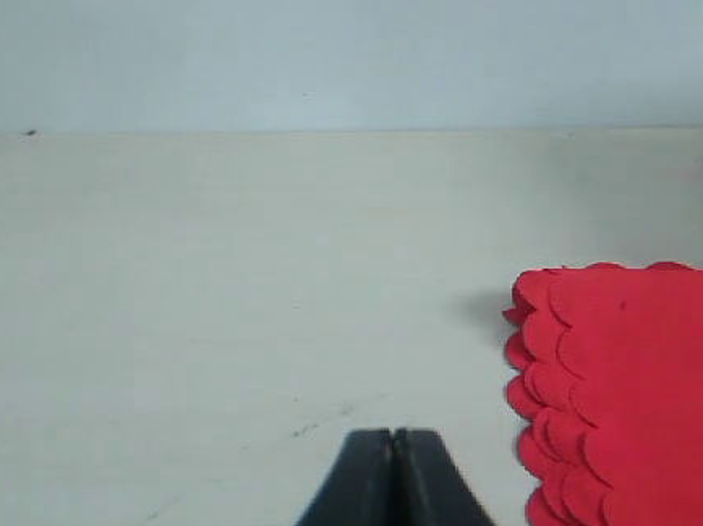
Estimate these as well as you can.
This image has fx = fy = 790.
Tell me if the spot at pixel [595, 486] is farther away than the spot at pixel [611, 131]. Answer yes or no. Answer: no
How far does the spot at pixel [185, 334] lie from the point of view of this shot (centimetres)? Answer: Around 45.9 cm.
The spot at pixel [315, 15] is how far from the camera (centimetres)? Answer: About 63.3 cm.
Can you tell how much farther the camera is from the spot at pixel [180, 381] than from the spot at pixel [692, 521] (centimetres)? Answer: Close to 9.7 cm.
